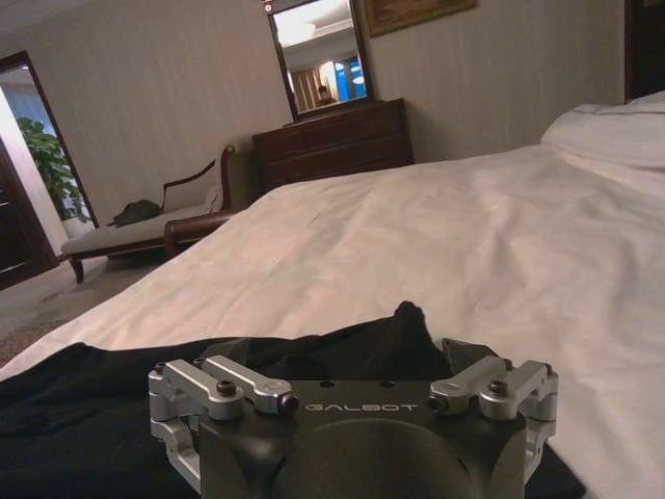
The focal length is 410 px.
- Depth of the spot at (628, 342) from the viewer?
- Approximately 0.34 m.
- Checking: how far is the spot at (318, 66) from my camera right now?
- Approximately 3.08 m.
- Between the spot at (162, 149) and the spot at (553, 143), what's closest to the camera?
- The spot at (553, 143).
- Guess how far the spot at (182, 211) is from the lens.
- Approximately 3.35 m.
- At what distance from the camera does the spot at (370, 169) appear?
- Approximately 2.84 m.
